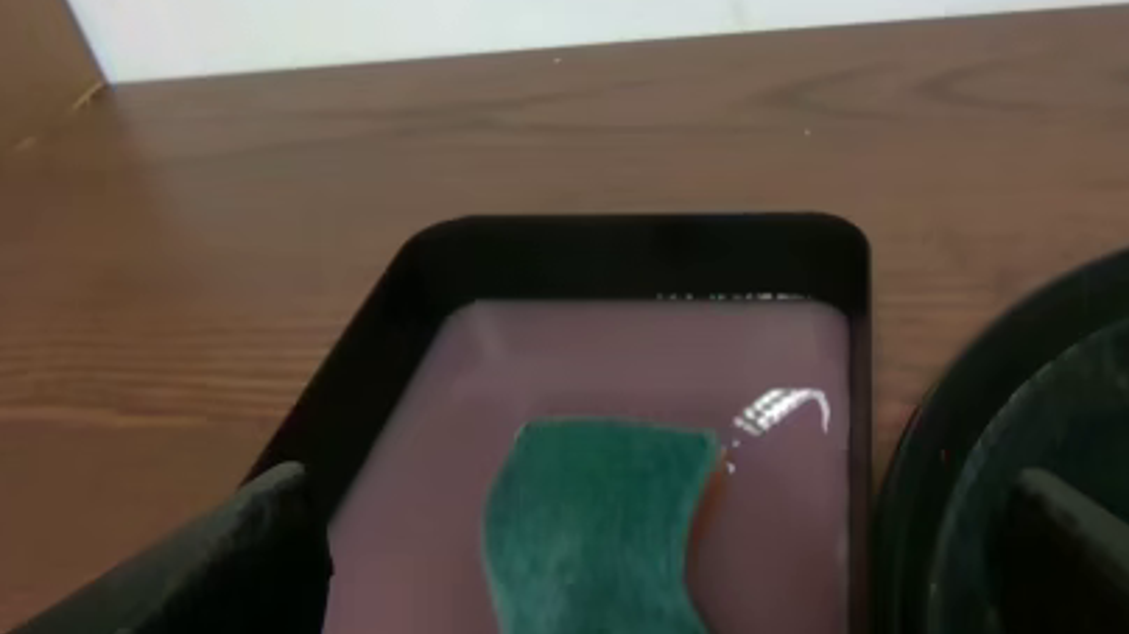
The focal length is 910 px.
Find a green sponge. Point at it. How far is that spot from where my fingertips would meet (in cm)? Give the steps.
Where the fingertips would meet: pixel (650, 515), depth ≈ 9.5 cm
Green sponge: pixel (602, 484), depth ≈ 26.9 cm
Forward = object depth - fingertip depth = 26.9 - 9.5 = 17.4 cm
Right of the fingertips ≈ -1.6 cm
Down from the fingertips ≈ 5.2 cm
Total distance = sqrt(forward^2 + right^2 + down^2) = sqrt(17.4^2 + (-1.6)^2 + 5.2^2) = 18.2 cm
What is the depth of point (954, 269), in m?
0.38
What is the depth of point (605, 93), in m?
0.57
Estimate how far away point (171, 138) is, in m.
0.60
